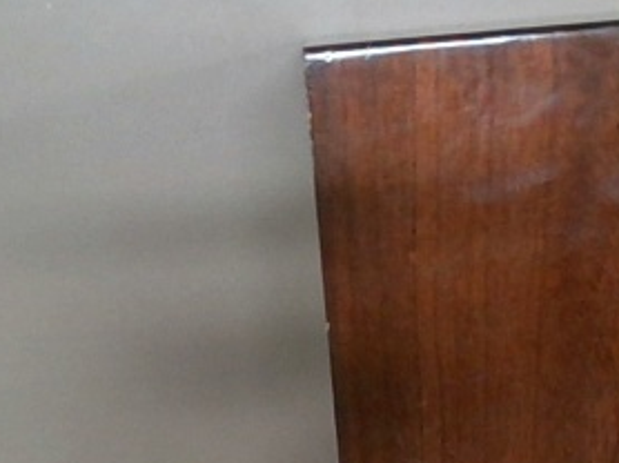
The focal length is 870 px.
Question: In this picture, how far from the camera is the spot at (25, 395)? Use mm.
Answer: Close to 588 mm.

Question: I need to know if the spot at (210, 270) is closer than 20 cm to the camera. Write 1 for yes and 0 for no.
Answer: 0

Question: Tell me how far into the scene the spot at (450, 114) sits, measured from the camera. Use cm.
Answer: Depth: 34 cm.

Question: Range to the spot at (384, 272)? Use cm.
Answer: Its depth is about 35 cm.

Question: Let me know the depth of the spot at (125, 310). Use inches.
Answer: 23 in or so.

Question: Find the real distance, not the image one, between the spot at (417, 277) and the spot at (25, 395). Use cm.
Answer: Estimated: 35 cm.

